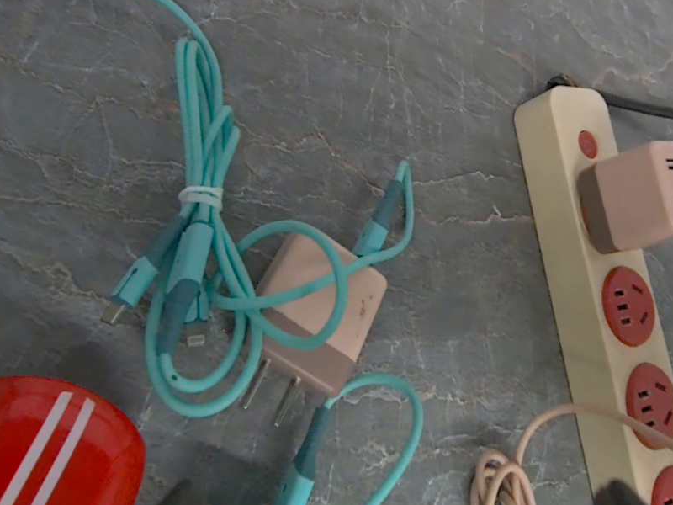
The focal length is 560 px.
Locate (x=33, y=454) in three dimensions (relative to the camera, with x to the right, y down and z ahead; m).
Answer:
(-0.076, 0.047, 0.163)

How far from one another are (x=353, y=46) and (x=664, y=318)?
0.782 feet

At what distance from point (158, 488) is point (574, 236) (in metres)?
0.205

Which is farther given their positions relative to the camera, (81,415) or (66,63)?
(66,63)

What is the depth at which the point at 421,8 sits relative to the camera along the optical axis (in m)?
0.288

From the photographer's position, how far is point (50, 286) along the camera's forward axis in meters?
0.199

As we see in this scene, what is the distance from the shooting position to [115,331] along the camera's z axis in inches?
8.05

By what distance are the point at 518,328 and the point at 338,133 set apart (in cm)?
12.7

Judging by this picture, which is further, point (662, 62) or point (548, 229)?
point (662, 62)

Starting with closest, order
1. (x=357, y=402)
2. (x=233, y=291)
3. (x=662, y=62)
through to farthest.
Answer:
(x=233, y=291) → (x=357, y=402) → (x=662, y=62)

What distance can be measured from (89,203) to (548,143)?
21.4 centimetres

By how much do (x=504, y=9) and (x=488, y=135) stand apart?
83 millimetres

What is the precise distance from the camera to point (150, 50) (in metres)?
0.224

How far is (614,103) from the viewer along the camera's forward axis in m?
0.338

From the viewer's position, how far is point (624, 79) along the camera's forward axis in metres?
0.355

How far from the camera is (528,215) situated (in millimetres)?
295

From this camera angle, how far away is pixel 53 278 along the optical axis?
0.199m

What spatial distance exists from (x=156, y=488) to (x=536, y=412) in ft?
0.561

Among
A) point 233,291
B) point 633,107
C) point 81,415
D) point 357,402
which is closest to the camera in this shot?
point 81,415

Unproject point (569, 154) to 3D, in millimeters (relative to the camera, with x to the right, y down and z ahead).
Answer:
(122, -48, 276)

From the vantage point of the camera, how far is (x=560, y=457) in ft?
0.904

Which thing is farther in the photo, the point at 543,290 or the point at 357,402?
the point at 543,290

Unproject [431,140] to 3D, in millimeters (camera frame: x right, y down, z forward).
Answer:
(49, -53, 276)
